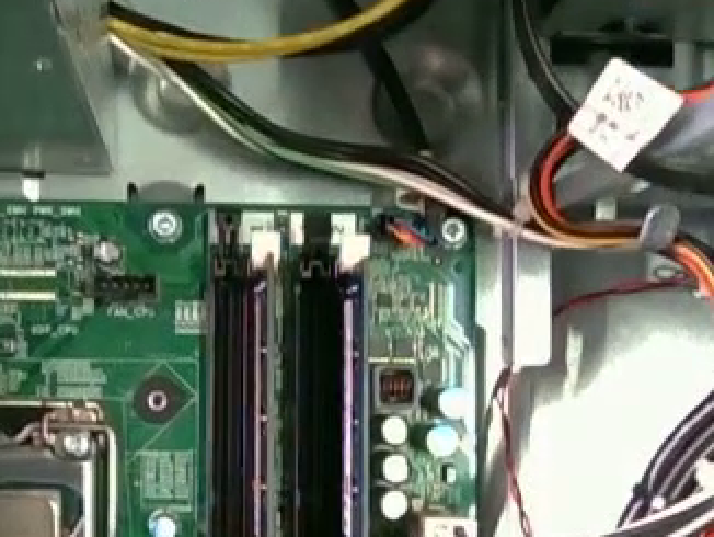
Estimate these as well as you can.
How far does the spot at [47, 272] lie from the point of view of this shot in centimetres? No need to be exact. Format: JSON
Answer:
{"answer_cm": 21}
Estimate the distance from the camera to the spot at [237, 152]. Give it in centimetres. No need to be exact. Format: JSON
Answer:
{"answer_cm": 23}
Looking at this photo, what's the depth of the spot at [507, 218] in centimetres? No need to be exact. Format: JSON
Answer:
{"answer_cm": 22}
